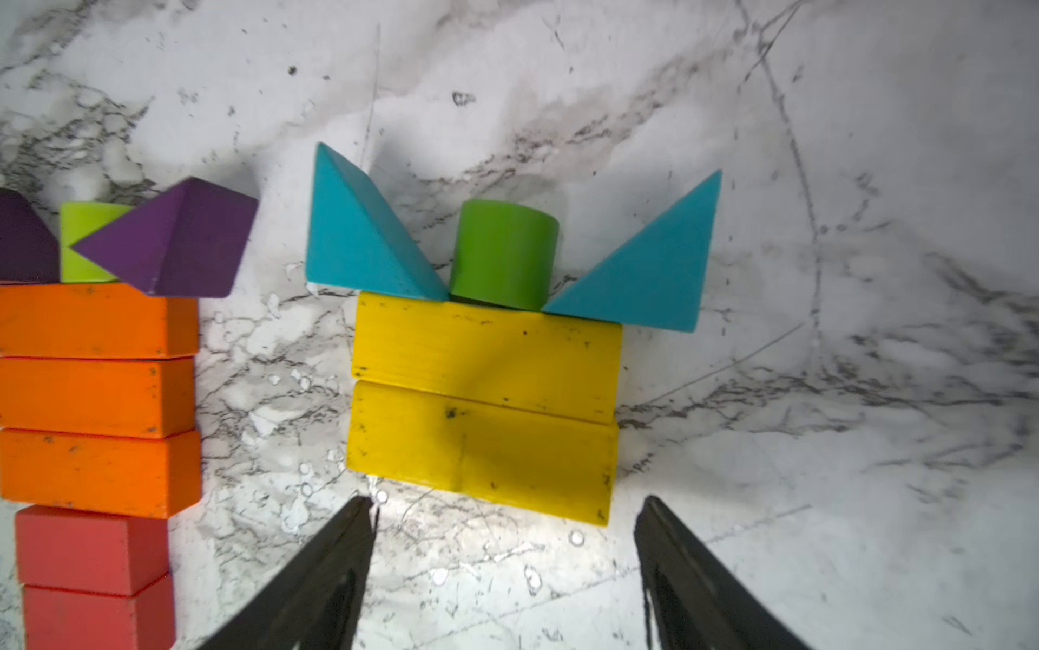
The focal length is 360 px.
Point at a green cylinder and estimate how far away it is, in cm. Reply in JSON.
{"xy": [506, 235], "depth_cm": 11.6}
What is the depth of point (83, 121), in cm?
16.6
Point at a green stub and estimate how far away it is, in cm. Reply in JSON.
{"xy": [84, 218], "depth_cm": 14.5}
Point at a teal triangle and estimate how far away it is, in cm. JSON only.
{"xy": [644, 287], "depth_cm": 9.6}
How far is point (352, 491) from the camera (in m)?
0.144
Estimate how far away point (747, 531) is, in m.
0.119
